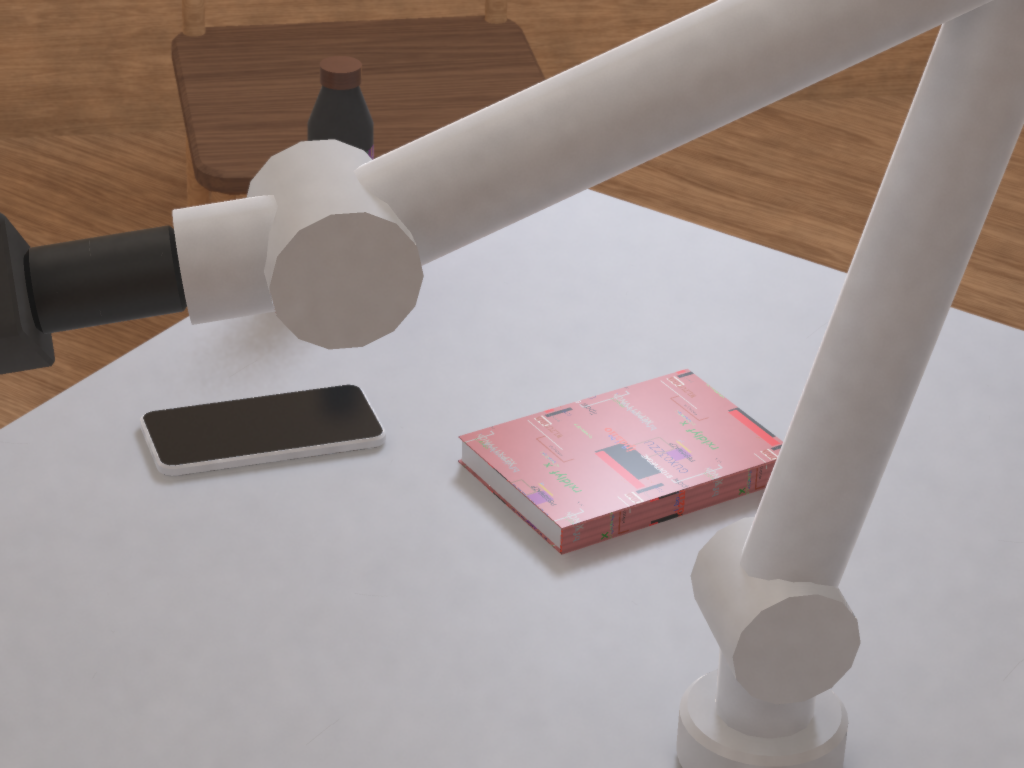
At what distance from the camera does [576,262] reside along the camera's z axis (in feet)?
6.73

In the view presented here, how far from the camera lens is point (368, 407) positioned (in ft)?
6.05

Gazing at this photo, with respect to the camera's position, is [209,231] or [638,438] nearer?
[209,231]

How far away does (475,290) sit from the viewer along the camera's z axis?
2008 millimetres

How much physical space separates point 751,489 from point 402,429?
9.28 inches

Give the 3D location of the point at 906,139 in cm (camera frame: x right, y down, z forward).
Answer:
(19.4, -12.0, 136.7)

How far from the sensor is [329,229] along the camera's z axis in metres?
1.25

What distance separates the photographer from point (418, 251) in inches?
50.36

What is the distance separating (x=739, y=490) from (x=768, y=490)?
1.045ft

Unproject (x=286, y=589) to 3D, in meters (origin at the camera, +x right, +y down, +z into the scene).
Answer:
(-0.136, 0.124, 1.675)

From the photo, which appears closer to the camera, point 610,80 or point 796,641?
point 610,80

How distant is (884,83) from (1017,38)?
3.16m

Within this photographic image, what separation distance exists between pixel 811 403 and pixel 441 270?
2.118 feet

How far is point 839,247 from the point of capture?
4.00 m

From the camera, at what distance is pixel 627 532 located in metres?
1.74

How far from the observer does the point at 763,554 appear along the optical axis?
146.2 centimetres

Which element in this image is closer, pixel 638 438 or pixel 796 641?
pixel 796 641
